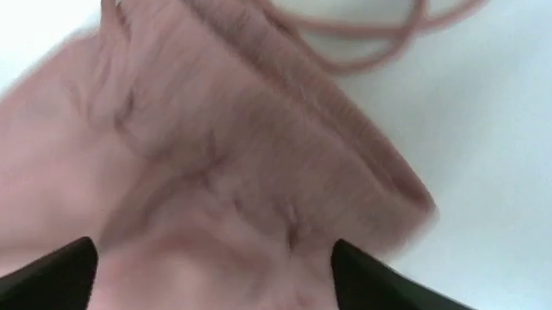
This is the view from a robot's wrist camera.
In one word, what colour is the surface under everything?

White

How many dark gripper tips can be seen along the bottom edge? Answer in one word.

Two

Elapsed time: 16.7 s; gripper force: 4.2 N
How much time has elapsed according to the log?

The elapsed time is 16.7 s.

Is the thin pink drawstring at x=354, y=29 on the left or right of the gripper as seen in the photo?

Right

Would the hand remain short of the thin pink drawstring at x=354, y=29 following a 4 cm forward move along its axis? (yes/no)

Yes

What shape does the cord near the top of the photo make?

It makes a curved loop.

